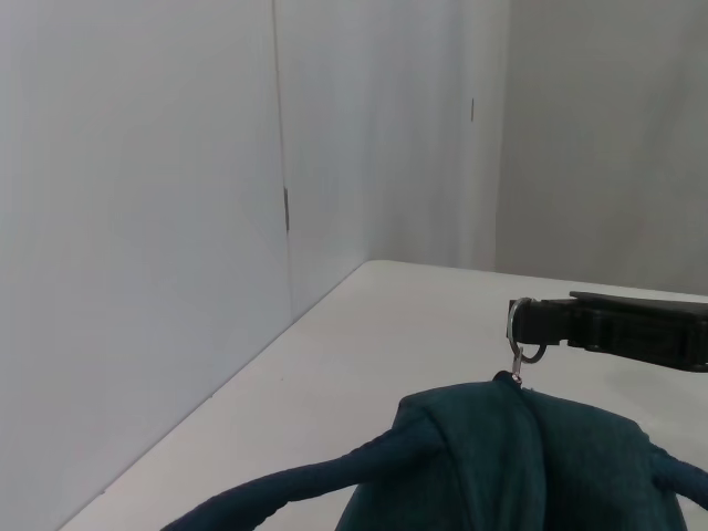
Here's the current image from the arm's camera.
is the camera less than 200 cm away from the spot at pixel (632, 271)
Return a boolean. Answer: true
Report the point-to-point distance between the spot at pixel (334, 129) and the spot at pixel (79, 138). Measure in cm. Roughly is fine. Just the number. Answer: 36
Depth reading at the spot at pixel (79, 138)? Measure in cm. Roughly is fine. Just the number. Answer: 40
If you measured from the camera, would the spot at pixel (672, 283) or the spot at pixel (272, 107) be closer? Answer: spot at pixel (272, 107)
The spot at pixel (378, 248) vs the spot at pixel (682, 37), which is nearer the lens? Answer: spot at pixel (378, 248)
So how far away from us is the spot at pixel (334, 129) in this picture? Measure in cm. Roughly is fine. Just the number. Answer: 72
